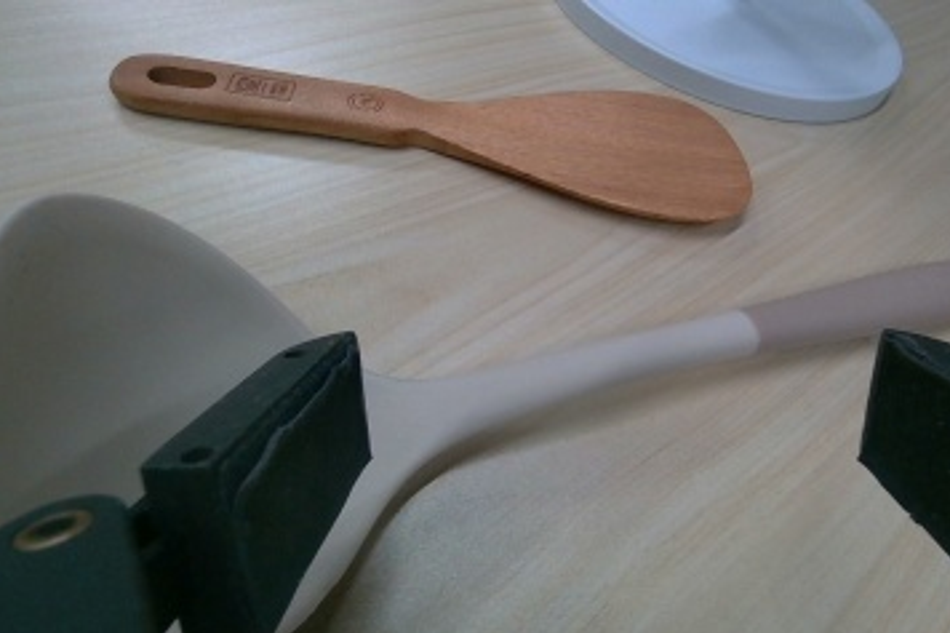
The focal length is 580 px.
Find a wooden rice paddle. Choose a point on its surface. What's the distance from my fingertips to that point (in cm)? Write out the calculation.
Where the fingertips would meet: at (610, 353), depth ≈ 11.2 cm
Wooden rice paddle: at (527, 132), depth ≈ 21.4 cm
Ahead = object depth − fingertip depth = 21.4 − 11.2 = 10.2 cm
Right of the fingertips ≈ -2.1 cm
Down from the fingertips ≈ -7.6 cm
Total distance = √(ahead² + right² + down²) = √(10.2² + (-2.1)² + (-7.6)²) = 12.9 cm
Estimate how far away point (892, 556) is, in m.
0.153
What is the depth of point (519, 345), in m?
0.166
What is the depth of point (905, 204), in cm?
25.5
